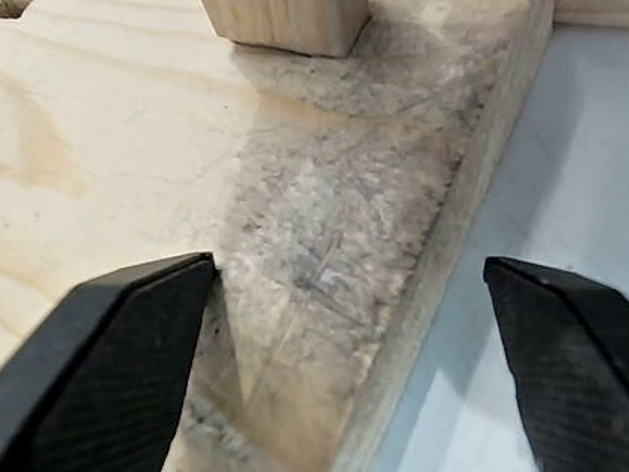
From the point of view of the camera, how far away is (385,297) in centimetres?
8.3

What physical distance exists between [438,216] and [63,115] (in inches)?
4.73

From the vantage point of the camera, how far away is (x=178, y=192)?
0.376 ft

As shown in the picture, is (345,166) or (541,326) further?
(345,166)

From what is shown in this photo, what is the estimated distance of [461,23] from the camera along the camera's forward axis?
4.07 inches

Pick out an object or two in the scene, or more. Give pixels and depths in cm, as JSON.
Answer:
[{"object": "board", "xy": [155, 145], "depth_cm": 12.4}]

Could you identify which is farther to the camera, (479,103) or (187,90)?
(187,90)

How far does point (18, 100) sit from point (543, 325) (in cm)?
16.8

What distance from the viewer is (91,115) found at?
0.139 m

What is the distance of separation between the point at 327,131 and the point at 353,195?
0.019 metres

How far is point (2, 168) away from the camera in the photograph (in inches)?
5.63

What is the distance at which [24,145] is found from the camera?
14.4 centimetres

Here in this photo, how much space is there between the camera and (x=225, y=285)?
98mm

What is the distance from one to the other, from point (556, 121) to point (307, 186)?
74 millimetres

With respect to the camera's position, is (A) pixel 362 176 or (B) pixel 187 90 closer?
(A) pixel 362 176

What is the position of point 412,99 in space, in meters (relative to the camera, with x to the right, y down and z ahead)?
(0.022, -0.031, 0.099)

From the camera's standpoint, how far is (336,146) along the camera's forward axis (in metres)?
0.101

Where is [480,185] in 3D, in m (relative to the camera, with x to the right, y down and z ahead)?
(0.042, -0.013, 0.112)
